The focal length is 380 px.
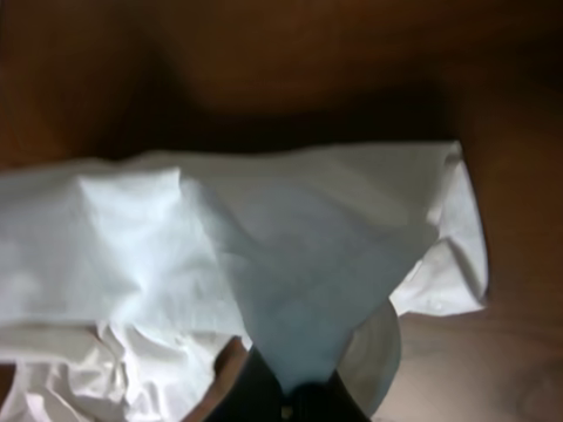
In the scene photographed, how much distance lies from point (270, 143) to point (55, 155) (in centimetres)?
27.7

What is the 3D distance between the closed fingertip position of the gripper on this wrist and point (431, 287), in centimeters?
19.4

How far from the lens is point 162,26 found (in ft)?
1.233

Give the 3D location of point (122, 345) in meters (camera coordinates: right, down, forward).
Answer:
(-0.144, 0.122, 0.347)

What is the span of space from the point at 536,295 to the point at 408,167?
0.382 ft

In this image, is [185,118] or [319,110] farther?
[185,118]

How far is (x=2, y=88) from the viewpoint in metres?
0.485

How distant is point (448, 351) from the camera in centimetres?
26.3

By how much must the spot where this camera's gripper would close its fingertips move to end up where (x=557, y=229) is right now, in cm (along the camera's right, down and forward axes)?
(17.4, -2.3, 14.2)

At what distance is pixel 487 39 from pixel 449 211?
4.74 inches

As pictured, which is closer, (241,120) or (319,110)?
(319,110)

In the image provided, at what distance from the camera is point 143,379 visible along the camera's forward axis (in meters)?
0.348

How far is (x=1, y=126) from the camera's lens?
48.4 cm

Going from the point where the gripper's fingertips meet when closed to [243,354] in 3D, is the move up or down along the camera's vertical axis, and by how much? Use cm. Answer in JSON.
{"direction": "down", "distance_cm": 9.1}

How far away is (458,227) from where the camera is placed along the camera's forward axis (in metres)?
0.256

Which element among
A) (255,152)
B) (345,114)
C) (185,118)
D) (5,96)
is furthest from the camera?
(5,96)

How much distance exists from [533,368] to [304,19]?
306mm

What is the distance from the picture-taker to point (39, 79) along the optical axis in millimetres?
455

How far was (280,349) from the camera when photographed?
2.97 inches

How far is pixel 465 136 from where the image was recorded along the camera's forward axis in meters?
0.260

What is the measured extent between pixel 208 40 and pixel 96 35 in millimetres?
151

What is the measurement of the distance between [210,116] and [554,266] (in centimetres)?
29.0

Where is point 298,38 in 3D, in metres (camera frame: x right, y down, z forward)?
(0.014, -0.143, 0.314)

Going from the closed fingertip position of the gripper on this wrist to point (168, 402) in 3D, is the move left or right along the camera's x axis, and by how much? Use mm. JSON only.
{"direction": "left", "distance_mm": 104}

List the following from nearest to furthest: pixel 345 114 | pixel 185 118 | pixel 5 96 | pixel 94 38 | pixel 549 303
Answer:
pixel 549 303, pixel 345 114, pixel 185 118, pixel 94 38, pixel 5 96

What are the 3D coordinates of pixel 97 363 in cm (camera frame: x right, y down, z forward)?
(-17.1, 14.3, 35.6)

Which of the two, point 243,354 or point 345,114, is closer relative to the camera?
point 345,114
